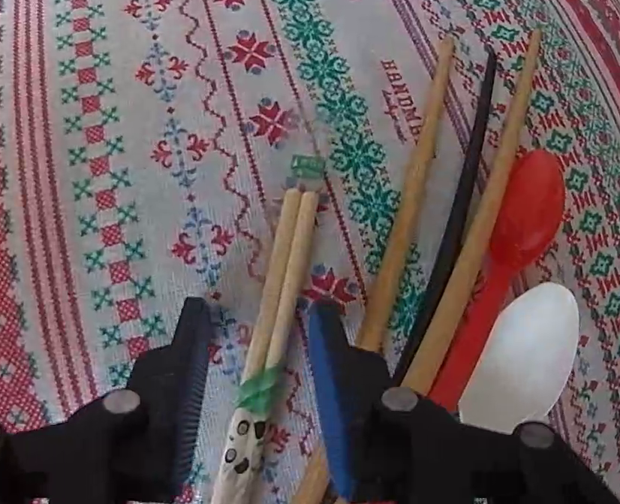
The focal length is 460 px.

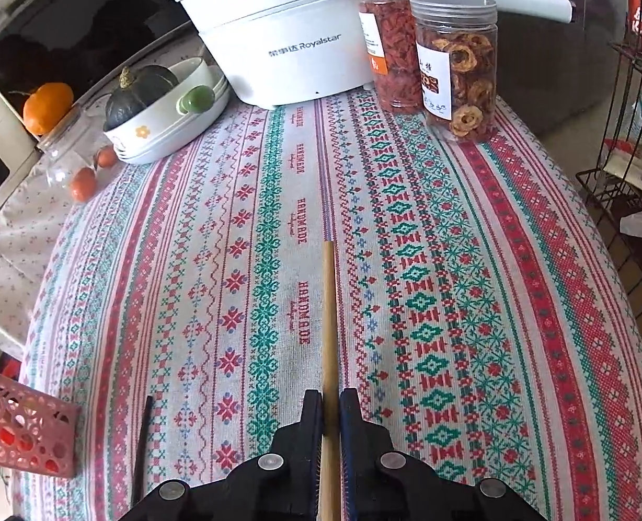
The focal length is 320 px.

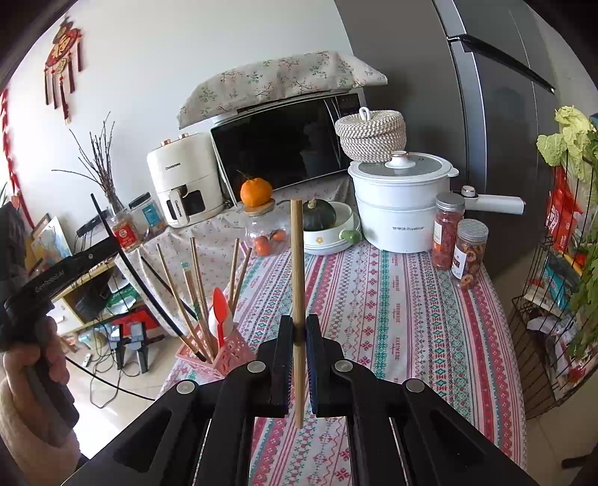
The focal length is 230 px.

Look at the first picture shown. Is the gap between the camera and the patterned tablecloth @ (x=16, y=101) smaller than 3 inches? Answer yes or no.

No.

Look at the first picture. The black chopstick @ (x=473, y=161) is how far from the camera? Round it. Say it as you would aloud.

Six inches.

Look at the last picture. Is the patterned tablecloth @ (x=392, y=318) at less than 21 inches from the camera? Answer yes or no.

Yes.

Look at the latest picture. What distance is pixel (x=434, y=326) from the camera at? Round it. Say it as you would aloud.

Twelve inches.

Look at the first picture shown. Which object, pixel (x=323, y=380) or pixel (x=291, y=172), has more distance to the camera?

Pixel (x=291, y=172).

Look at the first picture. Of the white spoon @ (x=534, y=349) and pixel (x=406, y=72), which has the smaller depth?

The white spoon @ (x=534, y=349).

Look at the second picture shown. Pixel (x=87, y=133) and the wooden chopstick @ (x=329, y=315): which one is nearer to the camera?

The wooden chopstick @ (x=329, y=315).

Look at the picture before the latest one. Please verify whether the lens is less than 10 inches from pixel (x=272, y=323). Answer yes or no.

Yes.

